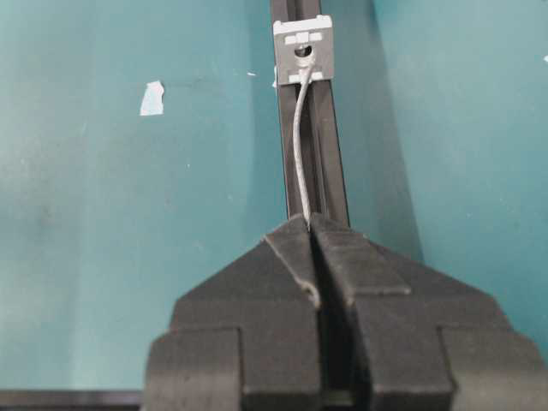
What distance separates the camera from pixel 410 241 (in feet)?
0.693

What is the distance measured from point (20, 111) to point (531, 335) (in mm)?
235

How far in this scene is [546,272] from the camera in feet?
0.657

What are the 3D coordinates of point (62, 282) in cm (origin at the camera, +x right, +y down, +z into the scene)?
(-8.2, 2.7, 22.0)

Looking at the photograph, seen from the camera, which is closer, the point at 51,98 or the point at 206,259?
the point at 206,259

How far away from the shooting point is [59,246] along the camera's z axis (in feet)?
0.744

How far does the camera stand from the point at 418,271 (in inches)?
3.93

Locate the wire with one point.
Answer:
(299, 145)

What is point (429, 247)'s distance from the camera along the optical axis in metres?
0.210

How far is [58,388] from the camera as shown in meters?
0.202

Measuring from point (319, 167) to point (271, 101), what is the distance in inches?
2.71

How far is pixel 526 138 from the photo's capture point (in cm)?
22.5

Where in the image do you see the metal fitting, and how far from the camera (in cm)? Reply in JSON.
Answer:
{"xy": [301, 50], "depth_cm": 18.9}

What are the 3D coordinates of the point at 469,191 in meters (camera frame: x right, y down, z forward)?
(0.078, -0.009, 0.218)

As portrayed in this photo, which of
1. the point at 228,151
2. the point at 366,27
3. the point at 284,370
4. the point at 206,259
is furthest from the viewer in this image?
the point at 366,27

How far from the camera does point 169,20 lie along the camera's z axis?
274mm

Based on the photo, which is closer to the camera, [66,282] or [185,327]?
[185,327]

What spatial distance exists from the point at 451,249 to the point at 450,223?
1.1 cm
